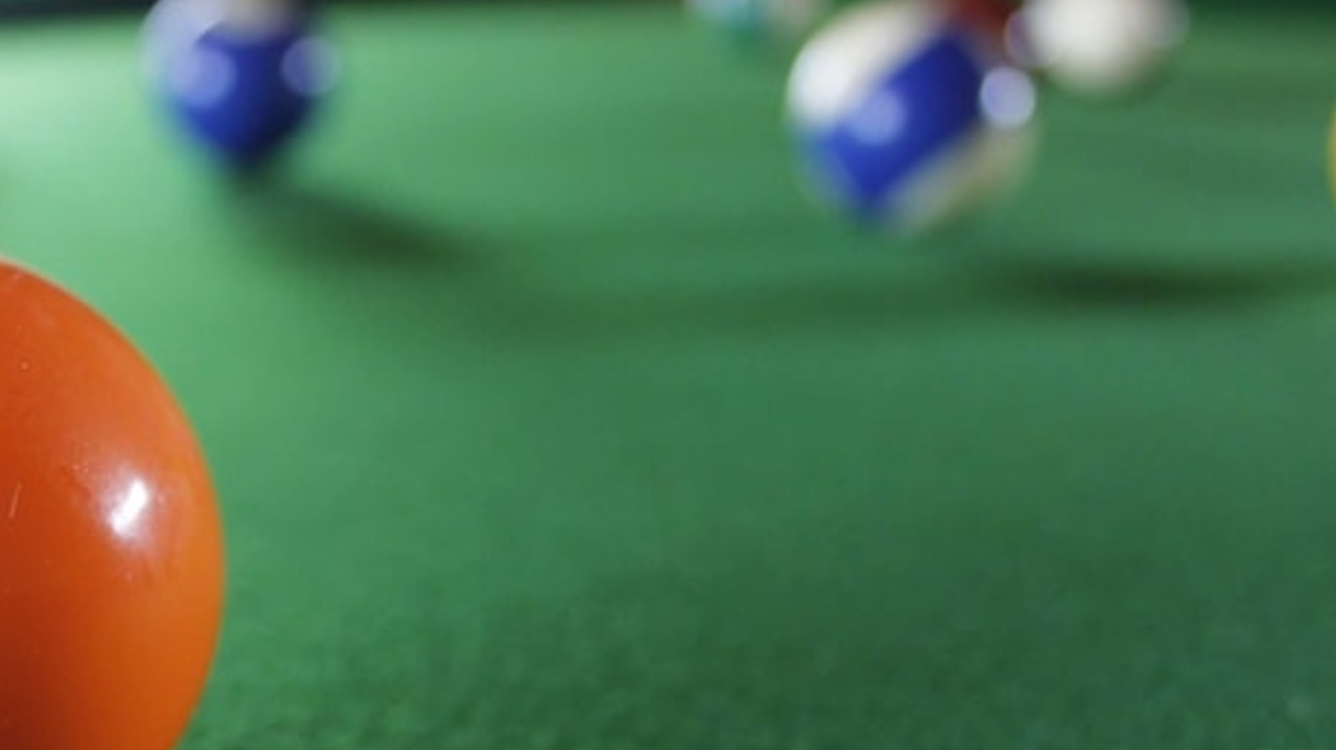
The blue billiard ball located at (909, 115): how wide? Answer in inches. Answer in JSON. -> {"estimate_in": 2.3}
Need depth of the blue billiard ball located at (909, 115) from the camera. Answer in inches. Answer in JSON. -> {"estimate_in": 29.2}
